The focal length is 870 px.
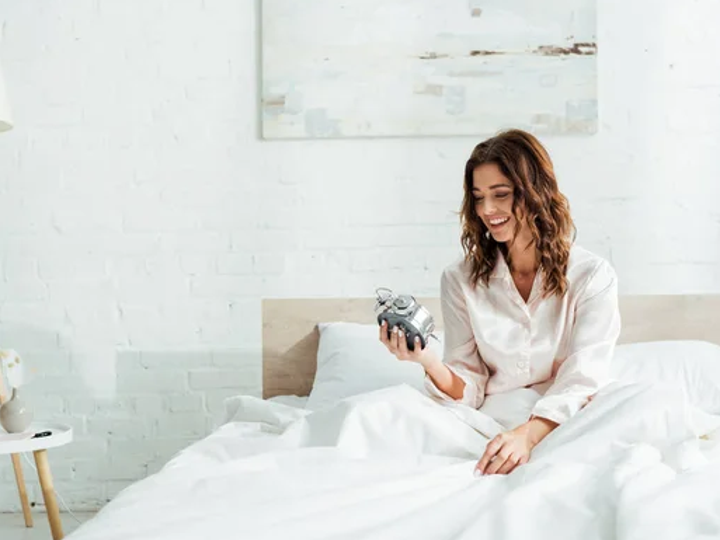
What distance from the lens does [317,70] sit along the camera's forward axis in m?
2.87

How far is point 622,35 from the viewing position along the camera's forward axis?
9.39 feet

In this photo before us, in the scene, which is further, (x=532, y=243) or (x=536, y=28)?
(x=536, y=28)

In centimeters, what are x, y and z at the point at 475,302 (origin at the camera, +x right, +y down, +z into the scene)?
(27, 8, 203)

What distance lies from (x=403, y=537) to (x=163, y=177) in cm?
209

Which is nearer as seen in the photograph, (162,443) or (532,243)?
(532,243)

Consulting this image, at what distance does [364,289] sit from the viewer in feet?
9.40

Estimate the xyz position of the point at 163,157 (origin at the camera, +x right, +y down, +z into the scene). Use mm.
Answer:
(-658, -376, 2898)

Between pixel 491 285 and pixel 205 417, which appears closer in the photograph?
pixel 491 285

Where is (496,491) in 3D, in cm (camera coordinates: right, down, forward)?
(20, 32, 127)

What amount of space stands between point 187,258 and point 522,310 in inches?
52.1

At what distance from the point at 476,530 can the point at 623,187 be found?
2.05 m

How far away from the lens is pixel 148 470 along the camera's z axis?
290cm

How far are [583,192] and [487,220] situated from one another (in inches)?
39.5

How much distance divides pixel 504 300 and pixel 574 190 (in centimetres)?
99

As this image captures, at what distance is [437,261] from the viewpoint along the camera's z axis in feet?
9.40

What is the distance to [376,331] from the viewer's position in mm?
2667

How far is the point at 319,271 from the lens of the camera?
2.88 m

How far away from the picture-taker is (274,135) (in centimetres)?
287

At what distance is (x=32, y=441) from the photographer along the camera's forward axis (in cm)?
232

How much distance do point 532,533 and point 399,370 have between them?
4.75 feet
